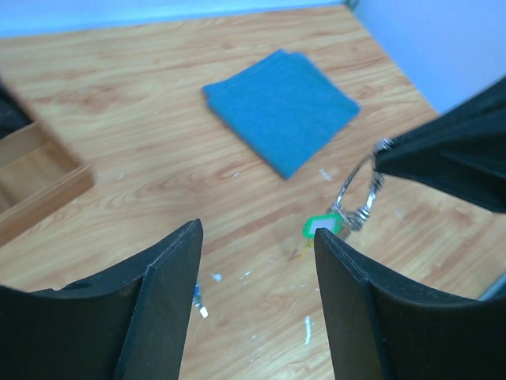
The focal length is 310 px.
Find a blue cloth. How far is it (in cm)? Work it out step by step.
Position in the image: (280, 104)
Endpoints: (246, 68), (323, 146)
Size in pixels = √((323 − 246)² + (146 − 68)²) = 110 px
True size ≈ 20.7 cm
Distance from the camera = focal length × true size ÷ size in pixels = 310 × 20.7 ÷ 110 = 58.3 cm
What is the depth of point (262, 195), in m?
0.475
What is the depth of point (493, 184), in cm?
17.9
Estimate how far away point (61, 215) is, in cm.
38.2
